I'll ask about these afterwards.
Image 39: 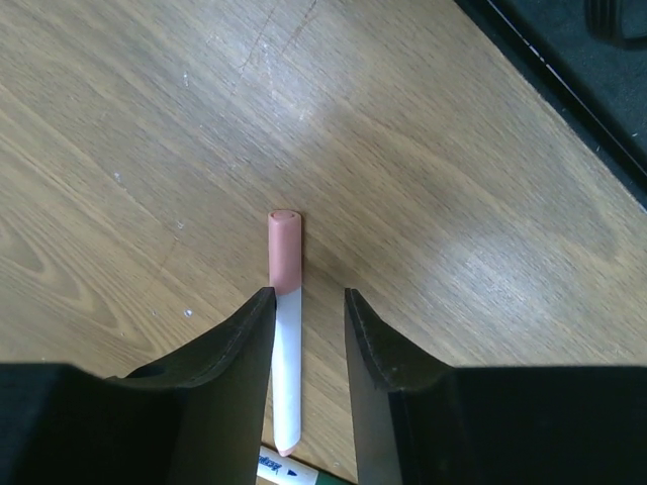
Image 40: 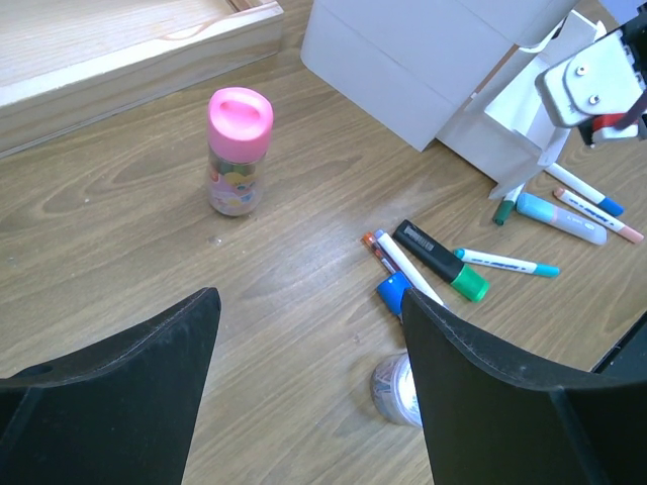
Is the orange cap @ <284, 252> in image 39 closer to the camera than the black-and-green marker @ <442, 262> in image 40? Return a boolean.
True
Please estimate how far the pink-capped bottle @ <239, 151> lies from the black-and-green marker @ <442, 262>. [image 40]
Around 21.8cm
